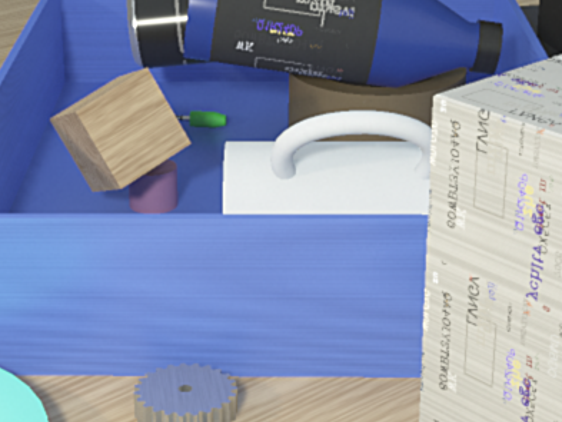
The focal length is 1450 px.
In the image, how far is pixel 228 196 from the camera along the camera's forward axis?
25.21 inches

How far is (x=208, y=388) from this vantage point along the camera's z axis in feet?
1.97

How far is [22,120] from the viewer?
0.83 m

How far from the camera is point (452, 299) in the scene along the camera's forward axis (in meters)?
0.47

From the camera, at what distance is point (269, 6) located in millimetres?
794

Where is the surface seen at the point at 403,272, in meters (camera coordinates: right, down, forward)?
(0.051, 0.026, 0.612)

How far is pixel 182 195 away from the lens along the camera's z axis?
31.89 inches

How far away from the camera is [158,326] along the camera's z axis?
622 millimetres

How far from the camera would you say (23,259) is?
61.0 cm

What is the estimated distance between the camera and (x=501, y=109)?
443 millimetres
